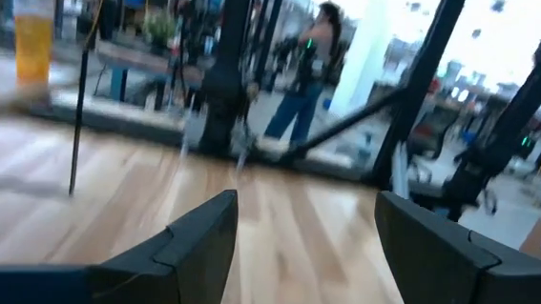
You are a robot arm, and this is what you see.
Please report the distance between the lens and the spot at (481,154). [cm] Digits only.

68.5

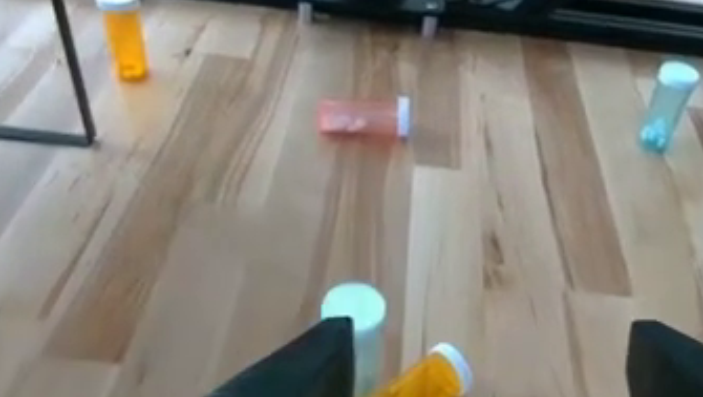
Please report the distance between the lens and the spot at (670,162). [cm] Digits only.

47.7

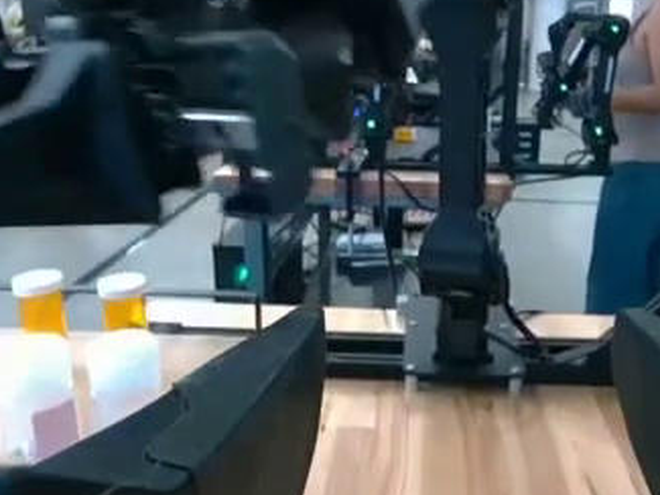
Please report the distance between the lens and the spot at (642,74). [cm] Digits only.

161.9

